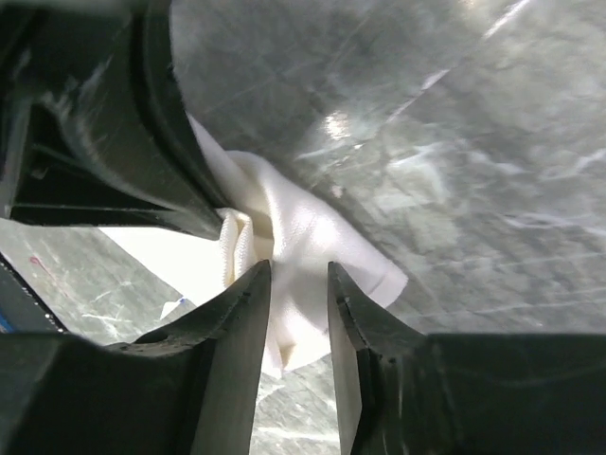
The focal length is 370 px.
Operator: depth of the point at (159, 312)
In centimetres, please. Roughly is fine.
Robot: Around 24 cm.
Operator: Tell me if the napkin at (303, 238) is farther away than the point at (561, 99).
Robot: Yes
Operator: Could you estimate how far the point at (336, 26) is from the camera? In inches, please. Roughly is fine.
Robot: About 5 in from the camera.
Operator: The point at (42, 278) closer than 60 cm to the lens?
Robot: Yes
